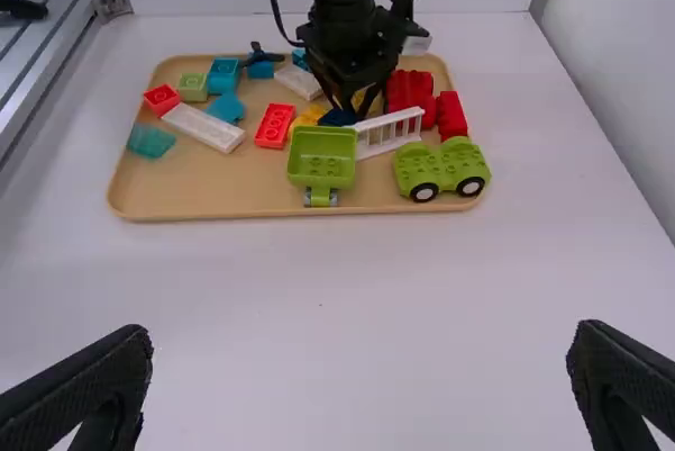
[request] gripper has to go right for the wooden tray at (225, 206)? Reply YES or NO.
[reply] NO.
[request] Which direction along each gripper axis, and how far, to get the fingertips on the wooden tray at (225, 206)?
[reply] 13.7cm left, 13.6cm down and 31.4cm forward.
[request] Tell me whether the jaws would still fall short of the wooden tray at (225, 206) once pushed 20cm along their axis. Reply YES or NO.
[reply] YES.
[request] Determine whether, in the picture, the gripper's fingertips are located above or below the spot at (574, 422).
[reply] Above.
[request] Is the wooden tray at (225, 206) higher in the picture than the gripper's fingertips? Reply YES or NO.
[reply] YES.
